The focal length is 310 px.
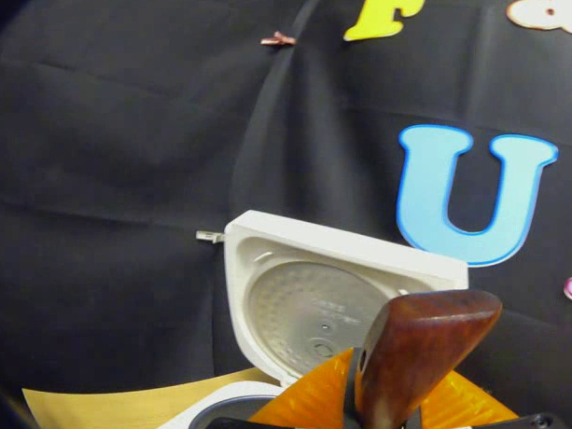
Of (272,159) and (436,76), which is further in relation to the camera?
(272,159)

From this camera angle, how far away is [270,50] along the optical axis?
91.8 cm

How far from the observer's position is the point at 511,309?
16.00 inches

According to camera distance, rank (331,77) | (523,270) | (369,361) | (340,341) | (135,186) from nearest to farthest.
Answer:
1. (369,361)
2. (340,341)
3. (523,270)
4. (331,77)
5. (135,186)

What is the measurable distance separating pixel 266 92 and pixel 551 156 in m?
0.820

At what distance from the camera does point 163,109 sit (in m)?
0.912

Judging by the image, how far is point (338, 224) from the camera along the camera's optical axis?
71.0 cm

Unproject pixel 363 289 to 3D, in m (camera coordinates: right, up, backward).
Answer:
(0.067, -0.078, -0.257)

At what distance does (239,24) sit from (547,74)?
0.990 metres

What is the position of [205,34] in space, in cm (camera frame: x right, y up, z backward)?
(-35.9, 71.9, -88.4)

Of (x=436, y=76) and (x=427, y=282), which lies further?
(x=436, y=76)

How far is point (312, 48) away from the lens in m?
0.820

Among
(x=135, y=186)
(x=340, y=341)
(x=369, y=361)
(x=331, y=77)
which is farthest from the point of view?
(x=135, y=186)

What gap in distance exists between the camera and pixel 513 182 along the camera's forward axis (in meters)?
0.436

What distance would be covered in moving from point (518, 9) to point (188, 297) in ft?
4.659

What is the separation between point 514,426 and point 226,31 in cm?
122.9

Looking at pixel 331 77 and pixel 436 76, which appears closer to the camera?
pixel 436 76

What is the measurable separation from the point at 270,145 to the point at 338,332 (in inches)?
27.29

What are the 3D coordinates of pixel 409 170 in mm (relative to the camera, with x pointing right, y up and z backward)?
(261, 111, -600)

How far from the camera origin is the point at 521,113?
0.415 meters

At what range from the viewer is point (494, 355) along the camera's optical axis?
417mm

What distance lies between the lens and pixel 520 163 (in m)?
0.426

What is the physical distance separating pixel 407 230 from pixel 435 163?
175 millimetres
